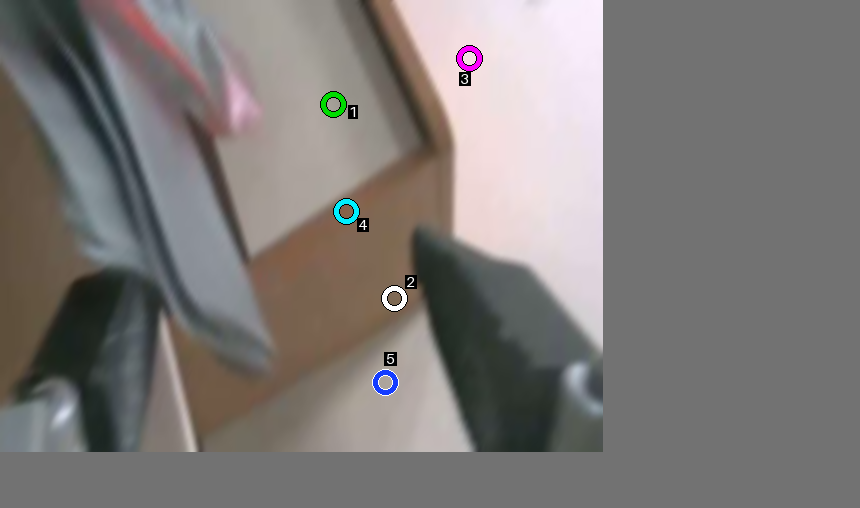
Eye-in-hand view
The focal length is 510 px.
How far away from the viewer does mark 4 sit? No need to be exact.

39 centimetres

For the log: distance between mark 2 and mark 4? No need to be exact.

24 centimetres

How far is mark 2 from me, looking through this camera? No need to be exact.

61 centimetres

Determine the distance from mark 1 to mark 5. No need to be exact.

36 centimetres

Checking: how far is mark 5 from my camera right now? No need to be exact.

67 centimetres

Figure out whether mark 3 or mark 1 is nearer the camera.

mark 1

